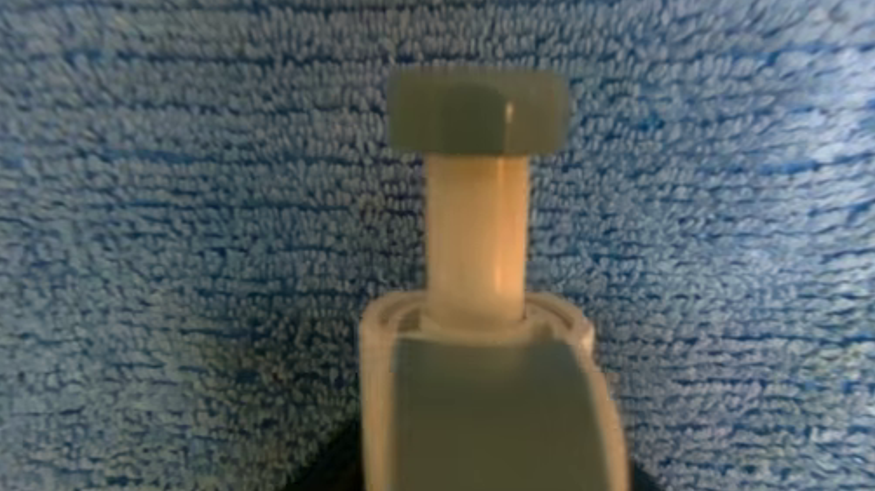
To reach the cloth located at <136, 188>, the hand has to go left.
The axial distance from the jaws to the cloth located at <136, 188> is 9 millimeters.
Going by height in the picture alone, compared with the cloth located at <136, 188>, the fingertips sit lower.
